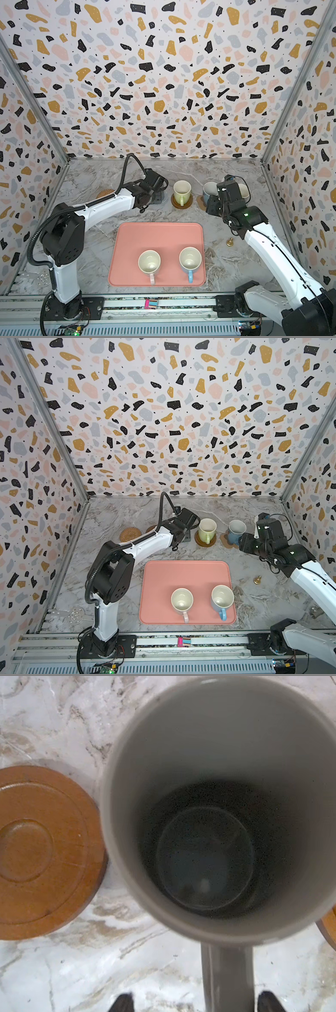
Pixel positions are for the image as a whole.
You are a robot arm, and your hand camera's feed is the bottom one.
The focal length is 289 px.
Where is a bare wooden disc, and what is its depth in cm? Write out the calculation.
Location: (19, 852)
Edge pixels: (1, 769), (33, 936)
Span in the image = √((33 - 1)² + (936 - 769)²) = 170 px
Actual span ≈ 10.7 cm
Depth = focal length × actual span / span in the image = 289 × 10.7 / 170 = 18.2 cm
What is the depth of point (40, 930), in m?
0.183
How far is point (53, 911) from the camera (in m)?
0.185
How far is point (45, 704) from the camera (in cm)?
22.0
